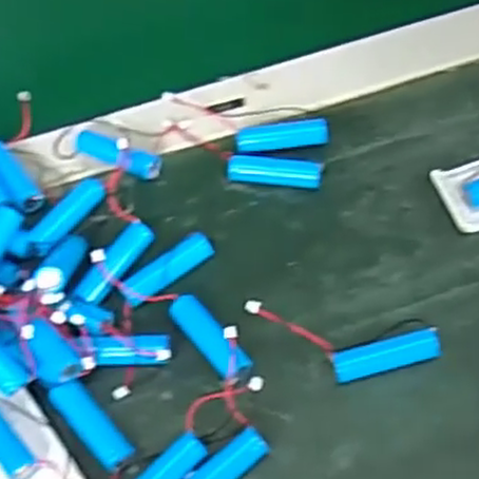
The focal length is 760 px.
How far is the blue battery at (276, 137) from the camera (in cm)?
43.8
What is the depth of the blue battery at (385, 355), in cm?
37.0
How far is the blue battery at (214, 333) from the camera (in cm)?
38.0
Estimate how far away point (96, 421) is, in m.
0.355
